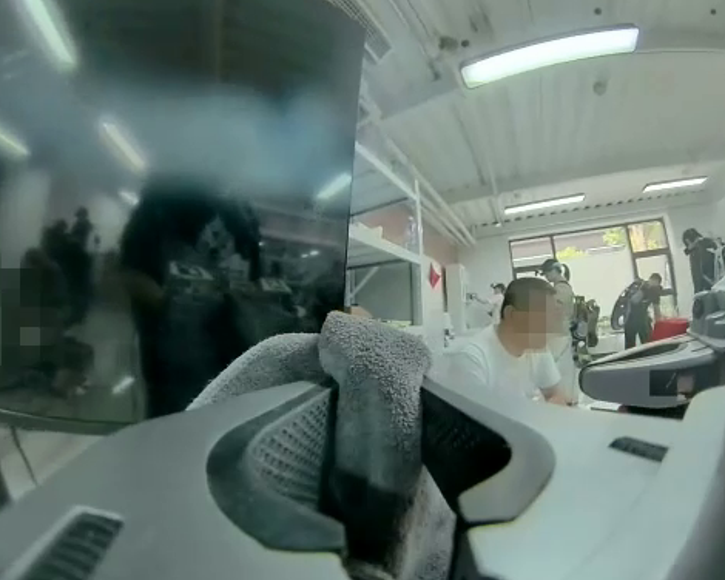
- Nearer to camera: pixel (x=491, y=335), or pixel (x=512, y=88)?
- Of pixel (x=491, y=335) and pixel (x=512, y=88), the shallower in depth is pixel (x=491, y=335).
- How far does pixel (x=304, y=65) sit from pixel (x=431, y=290)?
- Pixel (x=304, y=65) lies at a distance from pixel (x=431, y=290) of about 165cm.
- What distance separates pixel (x=483, y=164) from the camera?
- Pixel (x=483, y=164) sits 264cm from the camera.
